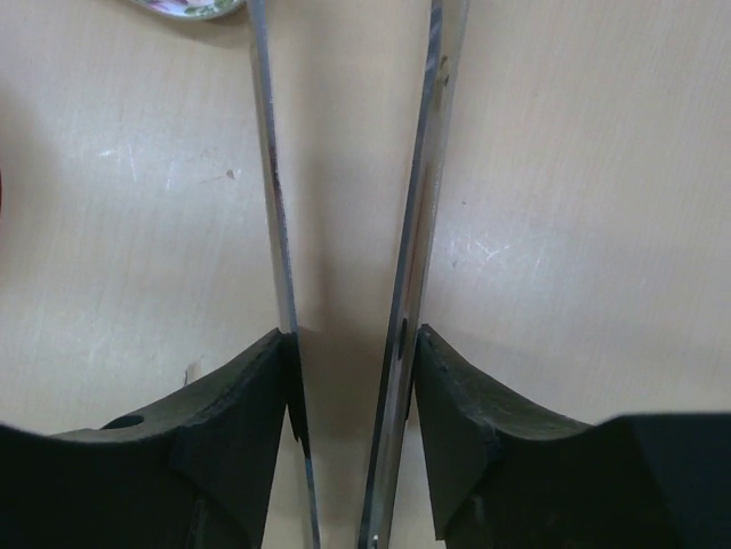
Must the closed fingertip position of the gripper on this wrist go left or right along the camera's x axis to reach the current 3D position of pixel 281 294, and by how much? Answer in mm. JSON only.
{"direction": "left", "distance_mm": 23}

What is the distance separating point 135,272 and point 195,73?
6.6cm

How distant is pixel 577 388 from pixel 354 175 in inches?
4.12

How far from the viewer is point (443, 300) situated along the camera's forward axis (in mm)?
150

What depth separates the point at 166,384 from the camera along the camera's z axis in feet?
0.49

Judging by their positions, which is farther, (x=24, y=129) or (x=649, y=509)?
(x=24, y=129)

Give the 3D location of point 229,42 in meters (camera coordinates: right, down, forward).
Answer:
(-0.043, -0.074, 0.140)

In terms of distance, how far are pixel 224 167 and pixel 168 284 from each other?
42mm

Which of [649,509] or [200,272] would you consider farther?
[200,272]

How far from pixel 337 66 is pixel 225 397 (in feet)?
0.35

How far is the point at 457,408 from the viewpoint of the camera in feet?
0.27

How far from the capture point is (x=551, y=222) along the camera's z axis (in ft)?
0.49

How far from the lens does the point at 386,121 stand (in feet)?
0.47

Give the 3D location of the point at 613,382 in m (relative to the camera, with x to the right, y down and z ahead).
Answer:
(0.085, 0.036, 0.155)

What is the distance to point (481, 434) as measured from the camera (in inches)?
2.54

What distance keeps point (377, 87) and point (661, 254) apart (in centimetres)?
11.0

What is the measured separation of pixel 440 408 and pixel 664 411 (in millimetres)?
107

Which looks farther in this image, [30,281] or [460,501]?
[30,281]

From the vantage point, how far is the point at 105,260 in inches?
5.75

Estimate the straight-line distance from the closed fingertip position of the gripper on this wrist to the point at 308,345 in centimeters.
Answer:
1.5

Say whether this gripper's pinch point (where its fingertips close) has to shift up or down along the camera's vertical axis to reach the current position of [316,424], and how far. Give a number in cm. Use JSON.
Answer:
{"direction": "down", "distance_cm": 3.1}

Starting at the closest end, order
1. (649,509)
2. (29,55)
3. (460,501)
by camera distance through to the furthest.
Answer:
(649,509), (460,501), (29,55)

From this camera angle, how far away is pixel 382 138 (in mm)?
144

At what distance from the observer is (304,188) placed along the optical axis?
0.477ft

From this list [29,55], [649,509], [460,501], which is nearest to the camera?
[649,509]

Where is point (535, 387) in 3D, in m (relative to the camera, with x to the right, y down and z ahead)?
(0.057, 0.037, 0.154)

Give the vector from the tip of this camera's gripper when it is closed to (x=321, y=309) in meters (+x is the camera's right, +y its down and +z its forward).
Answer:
(-0.010, -0.009, 0.000)
